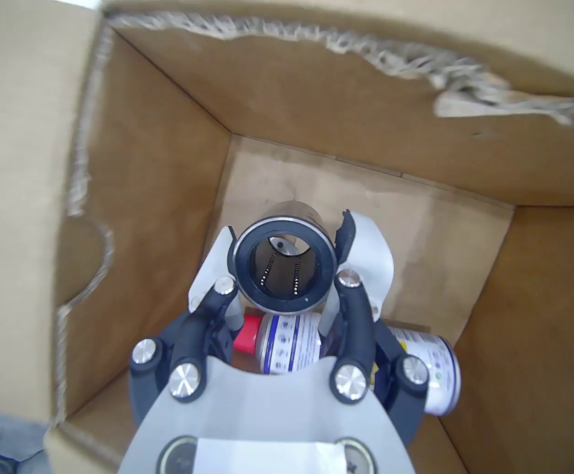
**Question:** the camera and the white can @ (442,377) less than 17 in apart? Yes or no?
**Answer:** Yes

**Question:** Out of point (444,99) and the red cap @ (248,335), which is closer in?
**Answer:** point (444,99)

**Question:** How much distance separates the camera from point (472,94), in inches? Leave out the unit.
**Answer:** 2.8

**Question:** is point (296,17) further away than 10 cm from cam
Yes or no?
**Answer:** No

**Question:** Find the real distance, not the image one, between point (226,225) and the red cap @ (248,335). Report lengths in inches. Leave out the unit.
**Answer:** 4.5

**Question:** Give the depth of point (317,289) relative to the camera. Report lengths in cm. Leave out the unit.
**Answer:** 10.4

